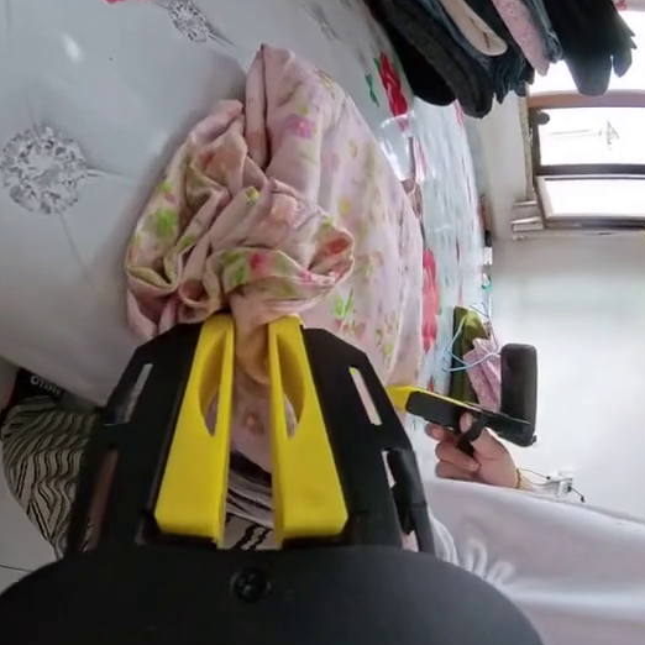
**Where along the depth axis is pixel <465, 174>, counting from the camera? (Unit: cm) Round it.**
149 cm

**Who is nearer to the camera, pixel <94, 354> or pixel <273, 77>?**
pixel <94, 354>

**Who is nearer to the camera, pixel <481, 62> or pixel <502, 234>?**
pixel <481, 62>

